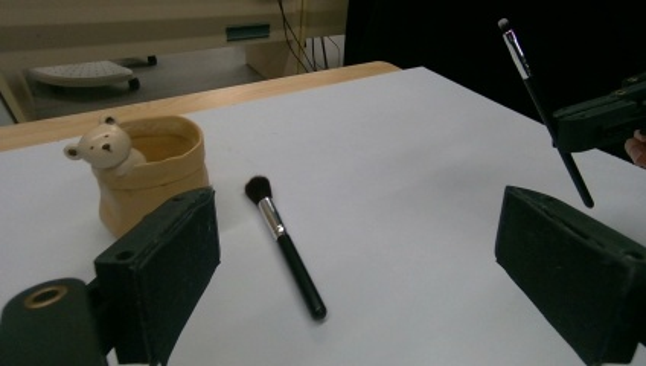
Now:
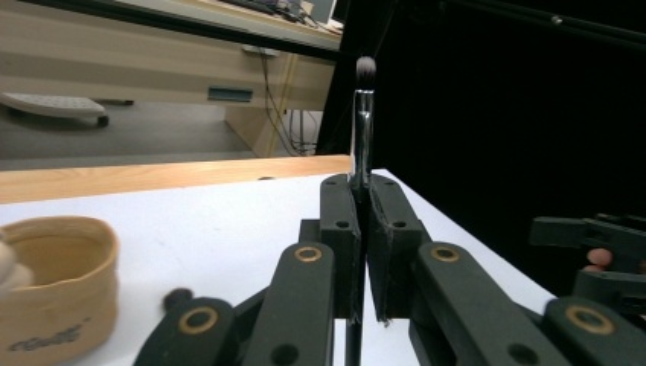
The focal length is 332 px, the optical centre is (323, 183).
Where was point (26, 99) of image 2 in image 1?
[62, 74]
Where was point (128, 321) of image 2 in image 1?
[221, 206]
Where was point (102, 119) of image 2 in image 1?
[133, 82]
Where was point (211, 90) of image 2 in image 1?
[228, 31]
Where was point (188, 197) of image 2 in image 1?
[240, 111]
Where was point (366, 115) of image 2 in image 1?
moved
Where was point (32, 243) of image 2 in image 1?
[132, 142]
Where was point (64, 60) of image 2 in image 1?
[86, 24]
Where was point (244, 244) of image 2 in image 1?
[302, 142]
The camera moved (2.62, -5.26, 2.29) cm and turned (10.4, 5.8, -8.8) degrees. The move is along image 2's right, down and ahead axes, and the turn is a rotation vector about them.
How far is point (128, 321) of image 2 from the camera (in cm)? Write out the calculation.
Same point in image 1: (221, 206)
Lens distortion: small
Corrected for the turn = (221, 206) rotated by (-10.4, -5.8, 8.8) degrees = (172, 250)
Shift in y = 250 − 321 = -71 px
Pixels from centre = 250 − 183 = 67 px
Depth = (focal length × move down − pixels from centre × move ahead) ÷ shift = (332 × (-5.26) − 67 × 2.29) ÷ (-71) = (-1746.32 − 153.43) ÷ (-71) = -1899.75 ÷ (-71) = 26.8 cm
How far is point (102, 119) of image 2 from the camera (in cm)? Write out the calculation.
Same point in image 1: (133, 82)
Lens distortion: small
Corrected for the turn = (133, 82) rotated by (-10.4, -5.8, 8.8) degrees = (110, 110)
Shift in y = 110 − 119 = -9 px, too small to triangulate
Estimated depth ≈ 167.0 cm
